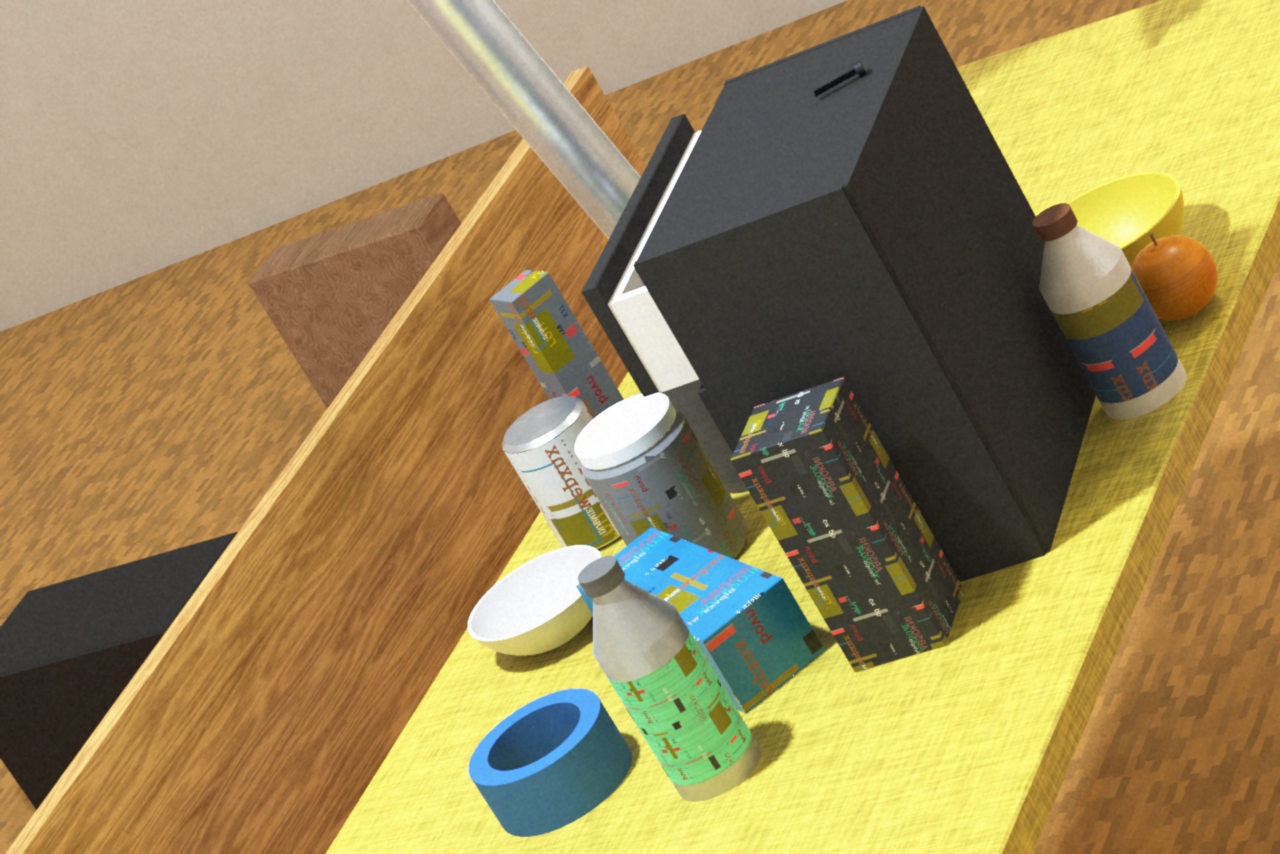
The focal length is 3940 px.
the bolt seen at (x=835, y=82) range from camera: 2.81 m
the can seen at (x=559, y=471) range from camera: 3.12 m
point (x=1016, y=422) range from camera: 2.79 m
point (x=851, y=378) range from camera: 2.73 m
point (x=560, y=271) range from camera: 3.70 m
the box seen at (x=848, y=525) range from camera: 2.70 m
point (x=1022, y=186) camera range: 3.35 m
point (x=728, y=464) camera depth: 3.09 m
